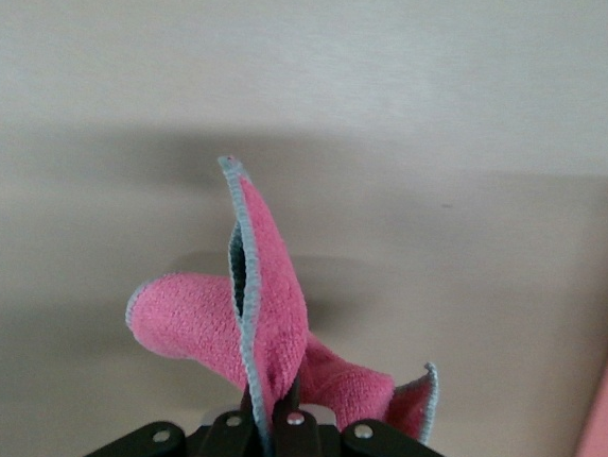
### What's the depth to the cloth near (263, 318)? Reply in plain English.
5.2 in, roughly.

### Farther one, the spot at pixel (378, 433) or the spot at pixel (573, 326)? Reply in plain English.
The spot at pixel (573, 326) sits farther back.

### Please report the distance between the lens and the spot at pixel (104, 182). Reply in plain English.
The depth is 9.8 in.

